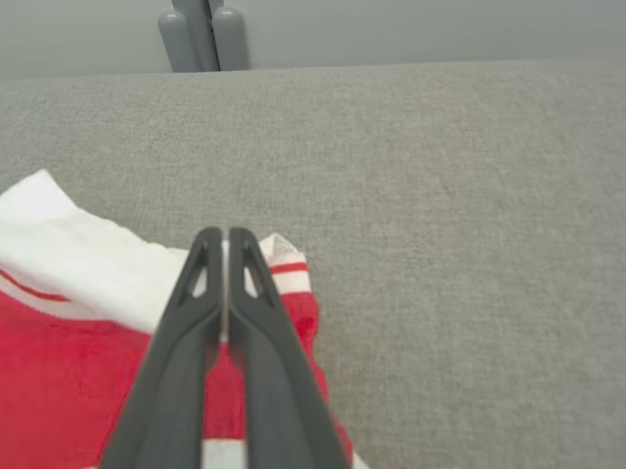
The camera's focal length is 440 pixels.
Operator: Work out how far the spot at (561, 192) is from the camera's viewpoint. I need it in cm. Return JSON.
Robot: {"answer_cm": 22.1}
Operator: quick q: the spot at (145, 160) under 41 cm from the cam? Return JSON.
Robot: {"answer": true}
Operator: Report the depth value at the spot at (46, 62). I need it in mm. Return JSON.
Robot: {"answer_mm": 559}
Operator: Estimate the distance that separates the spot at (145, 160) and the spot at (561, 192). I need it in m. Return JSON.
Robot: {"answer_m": 0.206}
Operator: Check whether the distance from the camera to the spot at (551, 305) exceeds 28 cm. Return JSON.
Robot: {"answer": false}
